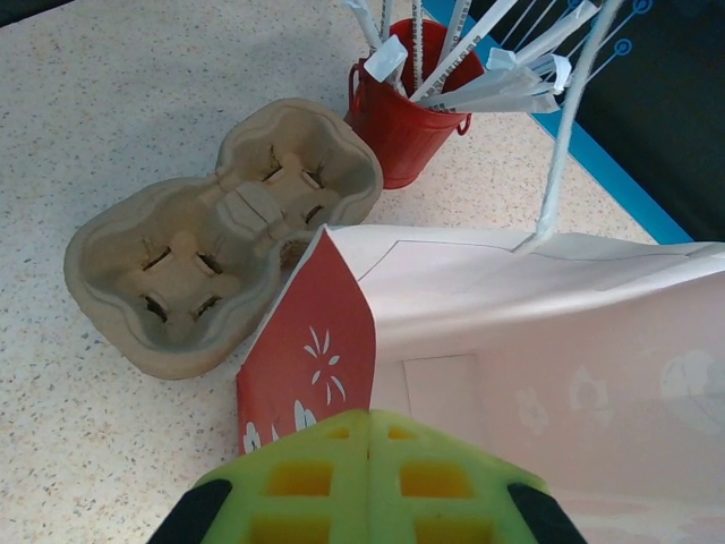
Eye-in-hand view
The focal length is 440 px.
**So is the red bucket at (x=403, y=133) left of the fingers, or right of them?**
right

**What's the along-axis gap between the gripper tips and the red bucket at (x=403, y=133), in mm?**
295 millimetres

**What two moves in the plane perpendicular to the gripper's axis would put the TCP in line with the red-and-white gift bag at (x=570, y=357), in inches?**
4.8 inches to the right; 3.7 inches down

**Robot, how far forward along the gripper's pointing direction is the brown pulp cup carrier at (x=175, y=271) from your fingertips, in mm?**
189 millimetres

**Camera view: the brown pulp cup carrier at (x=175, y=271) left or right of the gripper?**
left

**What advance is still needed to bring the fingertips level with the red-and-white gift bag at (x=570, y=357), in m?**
0.148 metres

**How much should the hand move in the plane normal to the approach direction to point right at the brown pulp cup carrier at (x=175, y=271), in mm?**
128 millimetres to the left; 59 millimetres down

